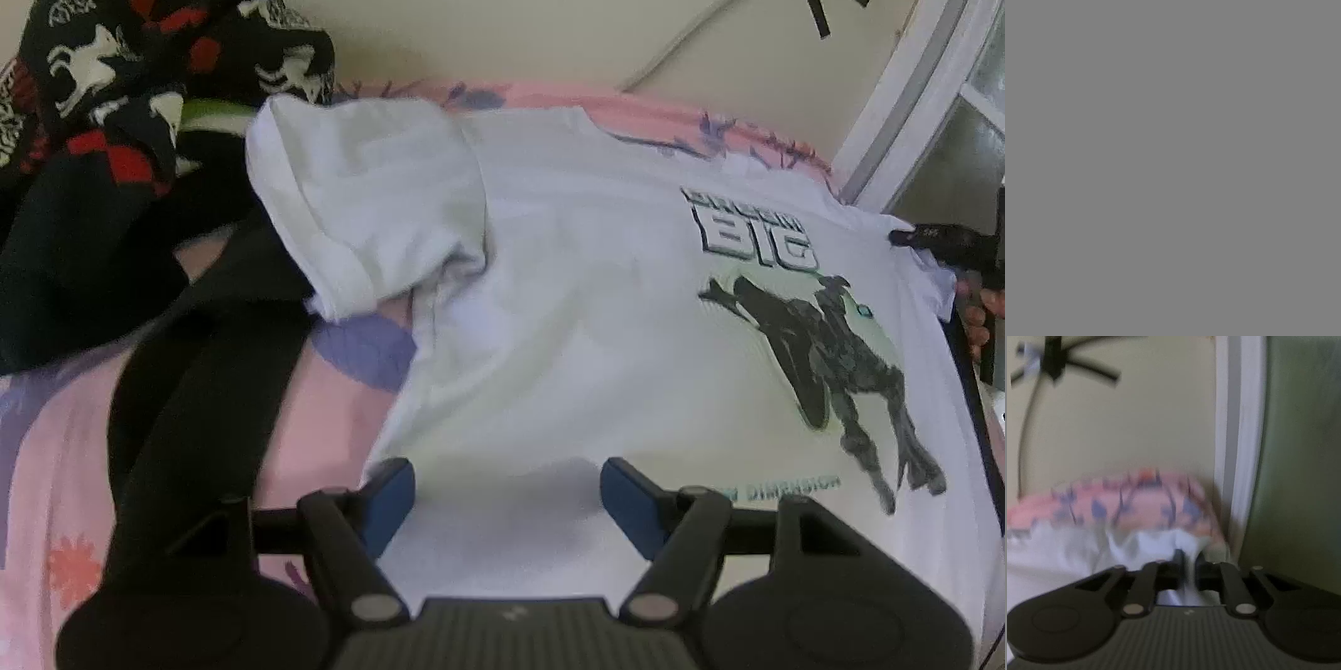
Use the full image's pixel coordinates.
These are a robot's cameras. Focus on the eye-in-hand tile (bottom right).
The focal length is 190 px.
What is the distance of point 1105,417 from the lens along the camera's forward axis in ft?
0.923

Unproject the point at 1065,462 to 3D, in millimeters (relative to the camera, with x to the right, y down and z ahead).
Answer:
(-199, -73, 307)

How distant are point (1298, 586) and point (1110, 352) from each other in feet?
1.149

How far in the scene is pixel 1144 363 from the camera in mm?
244

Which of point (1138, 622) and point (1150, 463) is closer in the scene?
point (1138, 622)

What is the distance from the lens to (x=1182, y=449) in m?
0.337

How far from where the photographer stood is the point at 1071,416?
0.872 feet

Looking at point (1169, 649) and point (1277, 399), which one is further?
point (1277, 399)

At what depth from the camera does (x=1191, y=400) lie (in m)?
0.289

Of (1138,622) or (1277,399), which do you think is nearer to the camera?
(1138,622)

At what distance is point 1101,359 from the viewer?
0.742 feet

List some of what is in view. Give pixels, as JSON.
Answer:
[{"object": "white T-shirt", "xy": [1055, 554]}]

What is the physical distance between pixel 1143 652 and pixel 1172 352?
0.344 meters

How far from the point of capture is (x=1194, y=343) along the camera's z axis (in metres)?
0.230

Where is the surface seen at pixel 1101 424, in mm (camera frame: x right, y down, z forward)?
(-123, -130, 287)

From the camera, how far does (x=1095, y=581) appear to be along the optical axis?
2.99 inches

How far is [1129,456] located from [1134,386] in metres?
0.121

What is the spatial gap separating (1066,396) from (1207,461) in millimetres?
280
